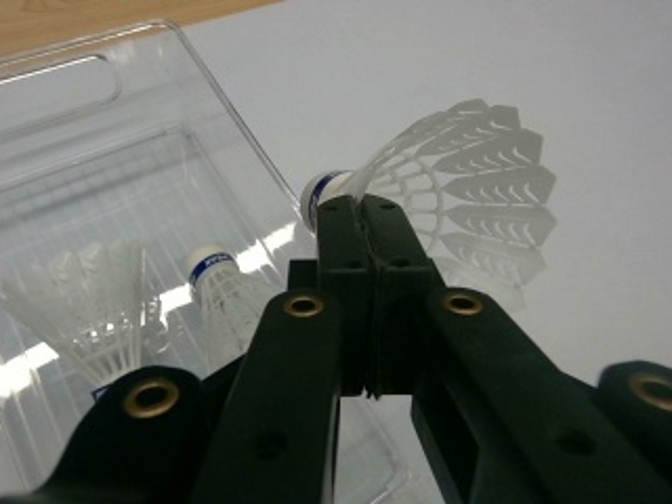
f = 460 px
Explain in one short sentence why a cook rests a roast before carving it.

Resting lets the juices settle so less runs out when the meat is cut.

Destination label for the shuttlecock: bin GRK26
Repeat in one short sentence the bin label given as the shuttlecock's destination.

The shuttlecock's destination is bin GRK26.

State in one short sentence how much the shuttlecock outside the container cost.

I can't tell from the photo what it cost.

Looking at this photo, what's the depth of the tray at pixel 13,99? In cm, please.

~28.6 centimeters

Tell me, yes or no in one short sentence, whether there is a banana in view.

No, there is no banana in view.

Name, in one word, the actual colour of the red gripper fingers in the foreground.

Black

